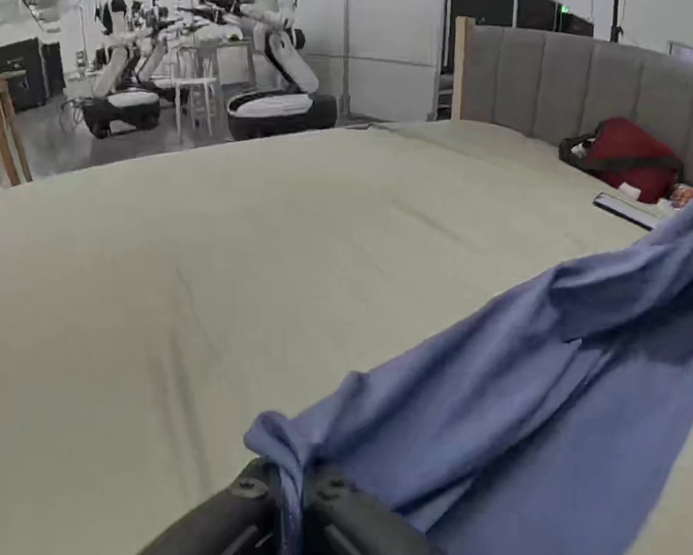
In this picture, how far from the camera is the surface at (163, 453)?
24.3cm

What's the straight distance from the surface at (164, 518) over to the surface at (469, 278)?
39.2cm

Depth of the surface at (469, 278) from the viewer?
46.9cm

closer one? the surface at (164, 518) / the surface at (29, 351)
the surface at (164, 518)

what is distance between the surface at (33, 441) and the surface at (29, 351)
11.9cm

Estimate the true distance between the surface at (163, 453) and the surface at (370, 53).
346.9cm

